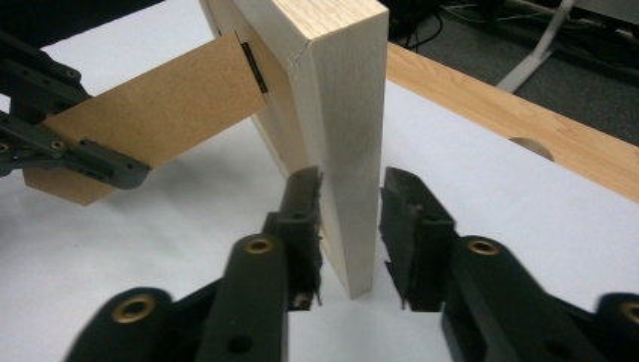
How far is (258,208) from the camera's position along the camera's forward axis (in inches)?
10.80

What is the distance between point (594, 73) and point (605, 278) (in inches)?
65.07

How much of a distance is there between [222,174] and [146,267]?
9.8cm

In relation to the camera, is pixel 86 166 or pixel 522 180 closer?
pixel 86 166

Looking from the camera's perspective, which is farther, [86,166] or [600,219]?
[600,219]

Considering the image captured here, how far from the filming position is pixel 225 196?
282 millimetres

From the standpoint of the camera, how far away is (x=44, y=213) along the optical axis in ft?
0.90

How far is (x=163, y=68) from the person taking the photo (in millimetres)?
184

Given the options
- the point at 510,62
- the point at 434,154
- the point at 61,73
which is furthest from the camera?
the point at 510,62

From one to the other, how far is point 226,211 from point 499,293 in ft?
0.80

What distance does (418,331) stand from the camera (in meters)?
0.22

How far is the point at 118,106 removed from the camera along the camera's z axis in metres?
0.19

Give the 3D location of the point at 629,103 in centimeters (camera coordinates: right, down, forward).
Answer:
(124.4, -30.9, 130.7)

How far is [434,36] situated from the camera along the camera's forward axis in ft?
5.32

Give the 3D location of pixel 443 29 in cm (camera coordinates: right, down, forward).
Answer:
(63.8, -77.2, 166.6)

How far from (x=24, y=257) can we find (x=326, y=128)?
28.9cm

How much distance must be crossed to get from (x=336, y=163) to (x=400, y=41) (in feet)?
5.56

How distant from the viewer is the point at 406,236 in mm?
81

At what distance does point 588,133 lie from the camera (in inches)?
13.92

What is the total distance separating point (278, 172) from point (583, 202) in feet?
0.87

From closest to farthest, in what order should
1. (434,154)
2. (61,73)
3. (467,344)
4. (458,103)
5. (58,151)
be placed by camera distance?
(467,344), (58,151), (61,73), (434,154), (458,103)

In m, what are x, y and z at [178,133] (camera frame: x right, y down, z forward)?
(-0.086, -0.029, 0.200)
